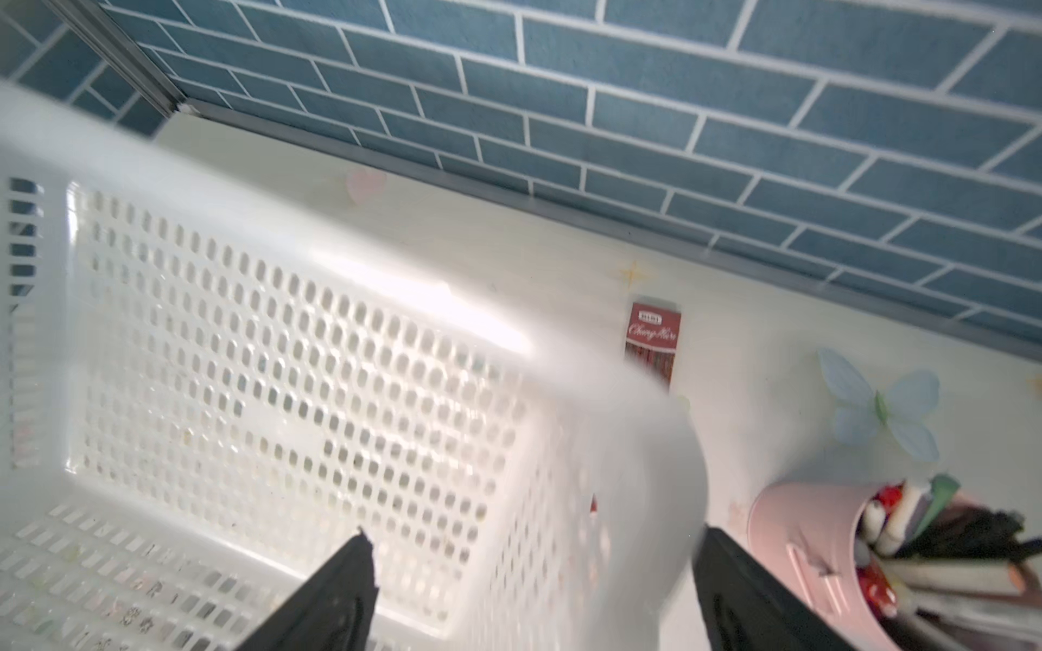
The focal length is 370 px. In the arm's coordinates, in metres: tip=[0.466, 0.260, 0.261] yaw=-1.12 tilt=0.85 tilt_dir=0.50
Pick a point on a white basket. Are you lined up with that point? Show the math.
White basket: at (265, 391)
Spot straight below the gripper: (543, 509)
Offset right in the picture ≈ -0.164 m
Offset up in the picture ≈ 0.063 m
Picture right, in the arm's axes = (cos(yaw), sin(yaw)) = (cos(-1.12), sin(-1.12)) = (0.436, -0.900)
Picture up, in the arm's axes = (-sin(yaw), cos(yaw)) = (0.900, 0.436)
Move = offset right × picture right + offset up × picture up = -0.164 × (0.436, -0.900) + 0.063 × (0.900, 0.436) = (-0.015, 0.175) m
Target = tip + move = (0.466, 0.260) + (-0.015, 0.175) = (0.451, 0.435) m
Distance to move = √((-0.015)² + 0.175²) = 0.176 m
Lined up (within 0.02 m)? 0.176 ≥ 0.02, so no
